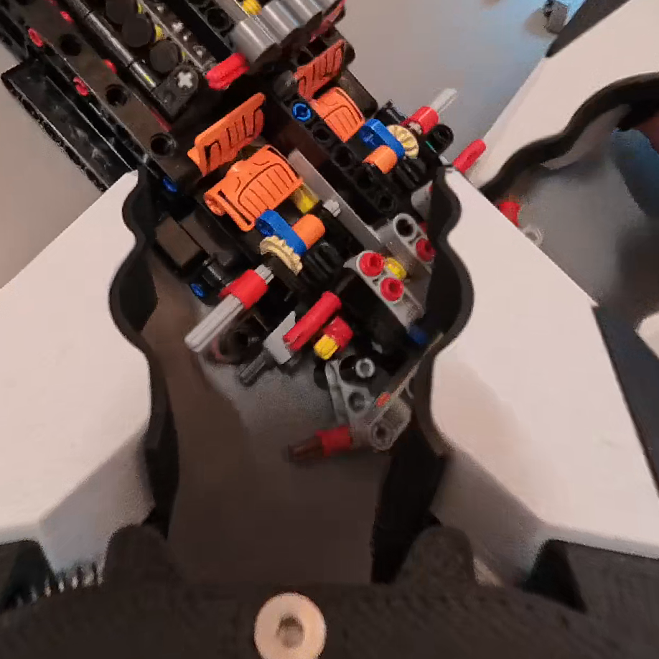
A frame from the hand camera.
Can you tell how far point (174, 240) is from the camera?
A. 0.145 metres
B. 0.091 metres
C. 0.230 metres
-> A.
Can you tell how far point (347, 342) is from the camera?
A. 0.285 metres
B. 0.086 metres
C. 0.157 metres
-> C.
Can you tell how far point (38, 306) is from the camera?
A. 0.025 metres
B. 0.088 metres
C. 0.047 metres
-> B.
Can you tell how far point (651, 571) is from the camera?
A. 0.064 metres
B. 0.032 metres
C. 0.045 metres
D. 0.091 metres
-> A.
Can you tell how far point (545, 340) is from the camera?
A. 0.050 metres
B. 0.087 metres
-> B.
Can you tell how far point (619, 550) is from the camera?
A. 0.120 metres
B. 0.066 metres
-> B.
